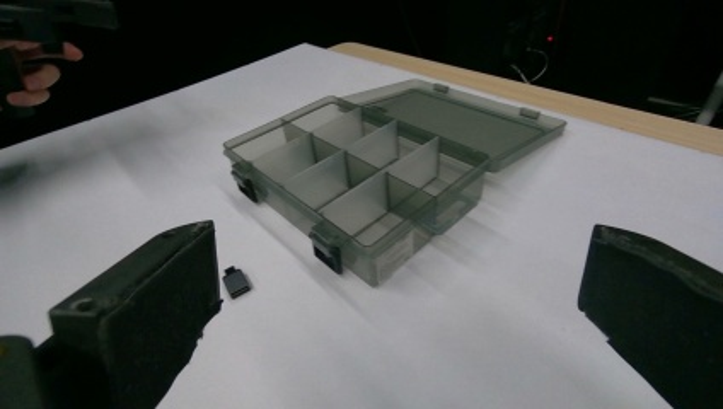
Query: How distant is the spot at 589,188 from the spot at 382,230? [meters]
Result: They're about 0.17 meters apart.
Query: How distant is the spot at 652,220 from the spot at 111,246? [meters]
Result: They're about 0.42 meters apart.
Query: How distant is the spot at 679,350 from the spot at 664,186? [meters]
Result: They're about 0.29 meters apart.
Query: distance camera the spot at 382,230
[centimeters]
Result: Approximately 29 centimeters.
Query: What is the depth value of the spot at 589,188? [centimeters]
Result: Looks like 30 centimeters.
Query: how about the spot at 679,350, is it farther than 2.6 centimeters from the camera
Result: Yes.
